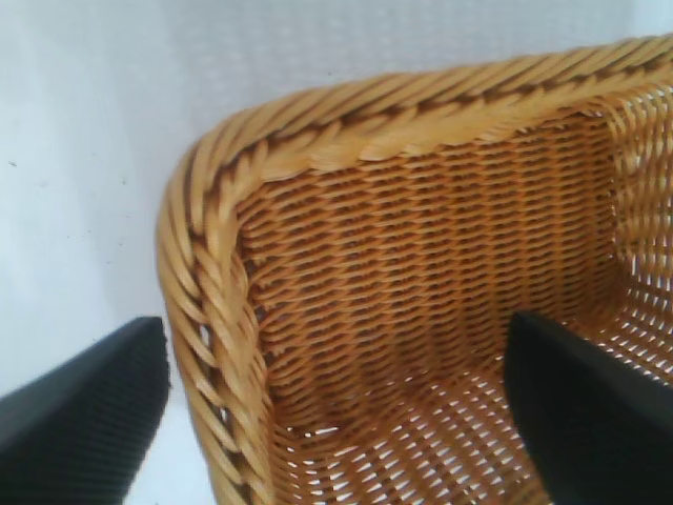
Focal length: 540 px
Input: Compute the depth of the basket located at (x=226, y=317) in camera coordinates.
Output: Close to 13.2 centimeters.
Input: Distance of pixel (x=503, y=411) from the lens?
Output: I'd estimate 26.4 centimeters.
